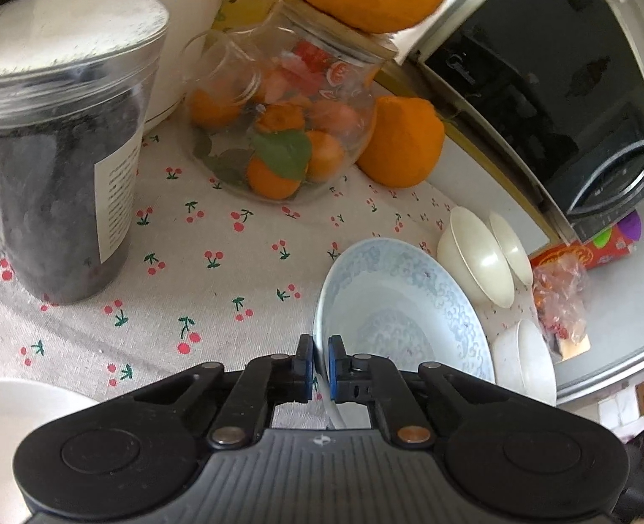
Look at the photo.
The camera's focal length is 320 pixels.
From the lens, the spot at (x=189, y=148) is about 19.3 centimetres away.
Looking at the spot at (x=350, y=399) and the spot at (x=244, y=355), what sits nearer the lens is the spot at (x=350, y=399).
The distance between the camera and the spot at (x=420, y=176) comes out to 29.7 centimetres.
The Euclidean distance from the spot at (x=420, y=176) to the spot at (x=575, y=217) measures 30.9 centimetres.
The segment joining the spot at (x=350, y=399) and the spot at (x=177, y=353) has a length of 8.4 centimetres.
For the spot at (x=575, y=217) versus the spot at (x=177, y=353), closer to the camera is the spot at (x=177, y=353).
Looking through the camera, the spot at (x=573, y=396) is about 59.9 centimetres away.
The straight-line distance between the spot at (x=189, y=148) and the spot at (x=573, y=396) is 99.0 centimetres.
